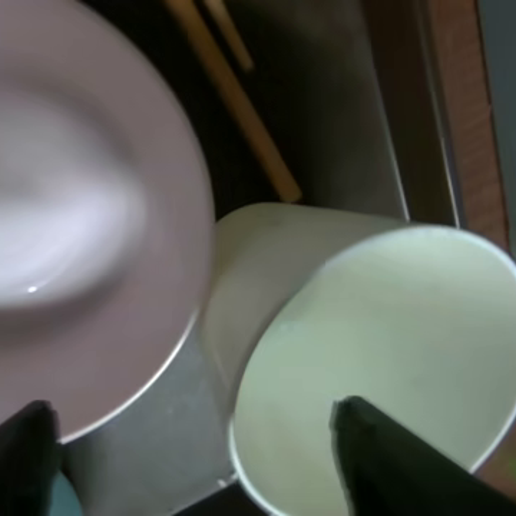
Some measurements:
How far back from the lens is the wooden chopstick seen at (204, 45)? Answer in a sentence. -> The wooden chopstick seen at (204, 45) lies at roughly 14.5cm from the camera.
